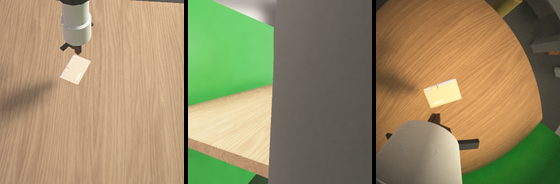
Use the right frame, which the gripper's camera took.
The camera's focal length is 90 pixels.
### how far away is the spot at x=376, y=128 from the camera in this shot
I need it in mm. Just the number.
188

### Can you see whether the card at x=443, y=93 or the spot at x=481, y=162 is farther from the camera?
spot at x=481, y=162

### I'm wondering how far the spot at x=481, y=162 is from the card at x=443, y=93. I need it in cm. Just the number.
37.8

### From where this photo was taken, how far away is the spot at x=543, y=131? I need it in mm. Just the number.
343

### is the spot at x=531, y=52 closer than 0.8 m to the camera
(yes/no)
no

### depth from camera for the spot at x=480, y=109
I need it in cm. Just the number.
24.3

